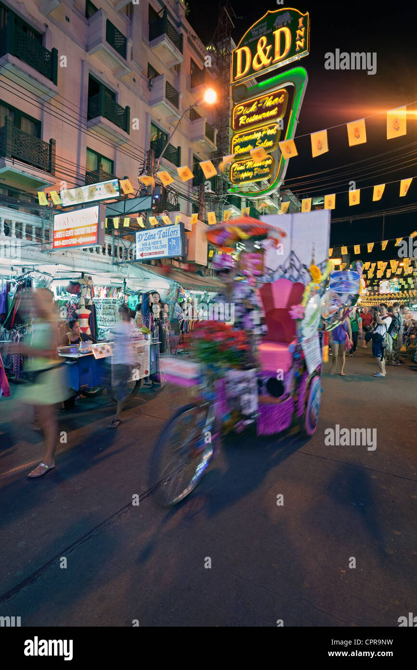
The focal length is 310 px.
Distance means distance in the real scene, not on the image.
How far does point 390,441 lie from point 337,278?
3.84 metres

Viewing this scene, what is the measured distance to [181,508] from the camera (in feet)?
10.2

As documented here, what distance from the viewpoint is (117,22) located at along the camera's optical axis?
15.8m

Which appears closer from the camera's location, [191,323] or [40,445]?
[40,445]

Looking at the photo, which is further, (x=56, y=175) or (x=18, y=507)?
(x=56, y=175)

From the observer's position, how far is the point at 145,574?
229cm

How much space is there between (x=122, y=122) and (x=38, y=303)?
16146mm

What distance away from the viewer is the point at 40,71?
473 inches

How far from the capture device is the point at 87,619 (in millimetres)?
1955

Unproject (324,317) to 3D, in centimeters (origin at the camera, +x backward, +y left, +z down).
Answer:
(-591, -223, -33)

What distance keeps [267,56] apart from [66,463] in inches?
575

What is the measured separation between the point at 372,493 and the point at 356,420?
2.41 m

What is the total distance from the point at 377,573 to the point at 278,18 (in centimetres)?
1608

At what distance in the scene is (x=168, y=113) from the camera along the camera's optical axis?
19.1 meters

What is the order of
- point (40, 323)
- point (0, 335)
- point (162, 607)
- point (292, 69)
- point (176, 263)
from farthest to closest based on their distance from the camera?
point (176, 263)
point (292, 69)
point (0, 335)
point (40, 323)
point (162, 607)

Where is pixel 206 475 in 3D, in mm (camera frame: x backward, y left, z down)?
(-3717, 26, 1690)

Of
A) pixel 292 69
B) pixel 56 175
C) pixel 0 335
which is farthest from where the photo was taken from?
pixel 56 175

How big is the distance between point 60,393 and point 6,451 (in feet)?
4.01

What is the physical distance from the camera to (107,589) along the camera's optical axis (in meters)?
2.17

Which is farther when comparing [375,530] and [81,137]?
[81,137]

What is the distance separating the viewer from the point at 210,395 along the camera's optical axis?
347cm

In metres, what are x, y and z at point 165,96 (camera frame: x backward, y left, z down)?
(-18.00, 2.51, -13.89)

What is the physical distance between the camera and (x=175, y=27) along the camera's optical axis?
19469mm
